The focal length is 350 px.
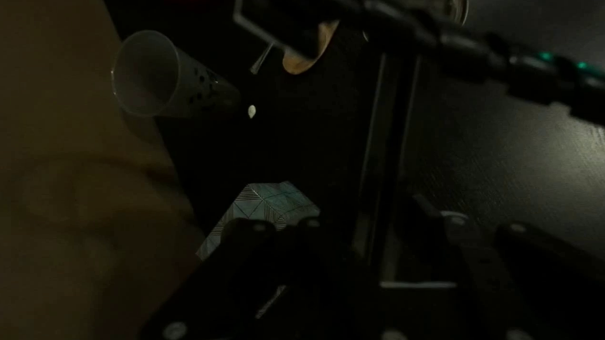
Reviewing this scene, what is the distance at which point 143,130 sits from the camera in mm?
581

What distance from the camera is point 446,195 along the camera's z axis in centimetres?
45.9

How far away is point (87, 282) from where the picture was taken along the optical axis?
1.241 ft

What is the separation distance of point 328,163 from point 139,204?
0.276 meters

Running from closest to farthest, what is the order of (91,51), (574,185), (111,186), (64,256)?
1. (64,256)
2. (574,185)
3. (111,186)
4. (91,51)

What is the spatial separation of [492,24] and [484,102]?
0.325 ft

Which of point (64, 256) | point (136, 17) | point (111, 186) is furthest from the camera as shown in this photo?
point (136, 17)

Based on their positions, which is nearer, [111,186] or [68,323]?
[68,323]

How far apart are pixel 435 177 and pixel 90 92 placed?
500 millimetres

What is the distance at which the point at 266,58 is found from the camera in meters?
0.546

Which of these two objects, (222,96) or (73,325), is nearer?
(73,325)

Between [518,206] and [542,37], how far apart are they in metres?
0.209

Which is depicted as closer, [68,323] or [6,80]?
[68,323]

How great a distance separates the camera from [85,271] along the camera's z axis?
38.2cm

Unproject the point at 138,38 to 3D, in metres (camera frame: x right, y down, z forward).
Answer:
(-0.191, -0.152, 0.408)

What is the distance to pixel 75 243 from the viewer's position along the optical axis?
385 millimetres

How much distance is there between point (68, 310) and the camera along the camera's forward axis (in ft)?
1.144

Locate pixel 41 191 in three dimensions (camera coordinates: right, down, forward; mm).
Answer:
(-278, 23, 375)

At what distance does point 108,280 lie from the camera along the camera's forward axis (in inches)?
15.86

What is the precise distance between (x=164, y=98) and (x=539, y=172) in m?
0.492

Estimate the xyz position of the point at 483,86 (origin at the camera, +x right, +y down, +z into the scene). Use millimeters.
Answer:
(232, -107, 449)

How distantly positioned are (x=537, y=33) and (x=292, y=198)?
369mm

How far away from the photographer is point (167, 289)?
474 millimetres
